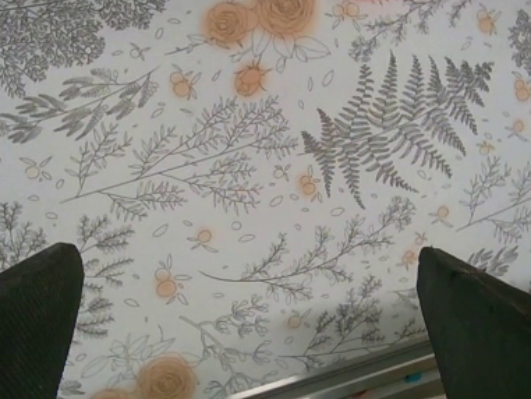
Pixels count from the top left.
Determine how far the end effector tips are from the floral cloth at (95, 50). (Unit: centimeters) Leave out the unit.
23.7

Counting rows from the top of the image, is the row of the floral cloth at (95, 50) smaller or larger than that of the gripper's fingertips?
smaller

